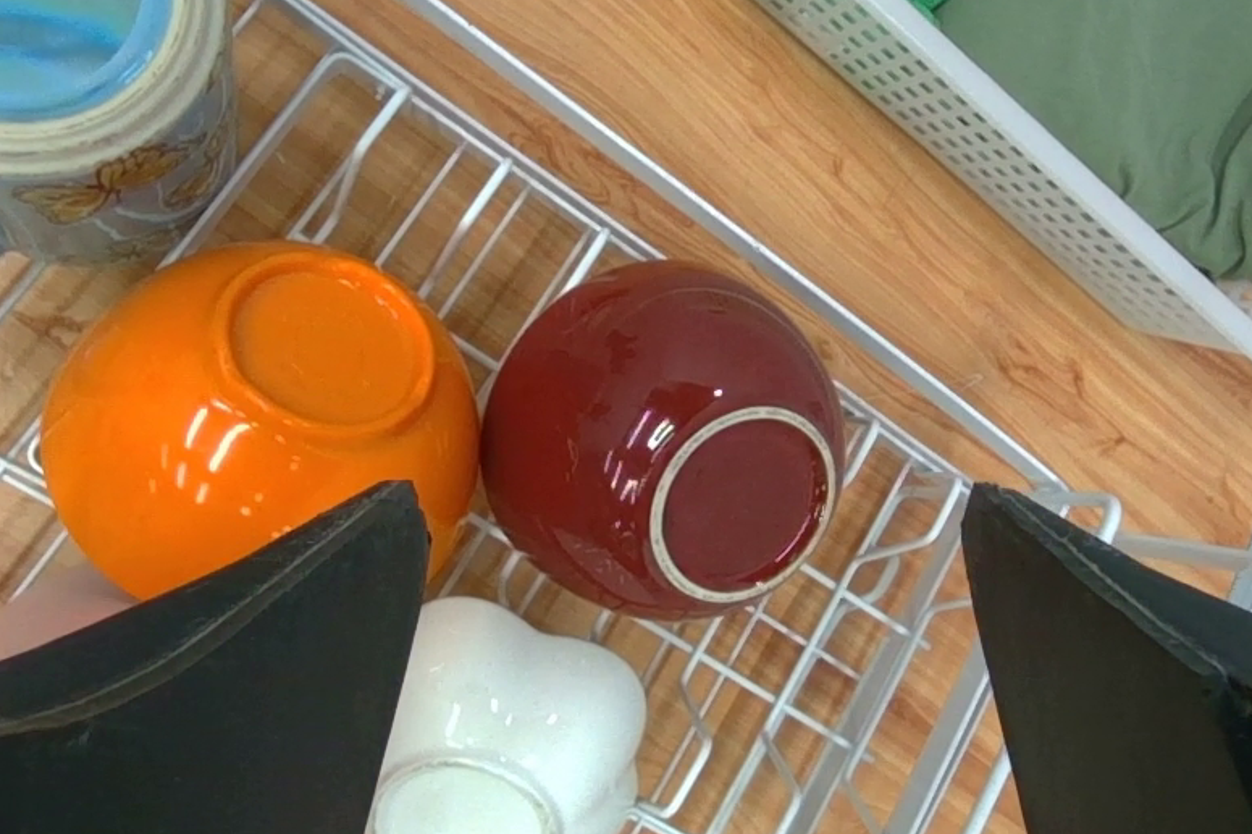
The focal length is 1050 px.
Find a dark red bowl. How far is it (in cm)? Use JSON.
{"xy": [659, 411], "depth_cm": 28.7}
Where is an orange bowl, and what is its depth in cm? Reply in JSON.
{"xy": [257, 395], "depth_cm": 24.5}
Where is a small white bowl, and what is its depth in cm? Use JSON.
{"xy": [501, 807], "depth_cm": 28.4}
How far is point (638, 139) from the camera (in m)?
0.434
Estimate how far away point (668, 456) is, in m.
0.279
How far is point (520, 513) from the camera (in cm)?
30.7
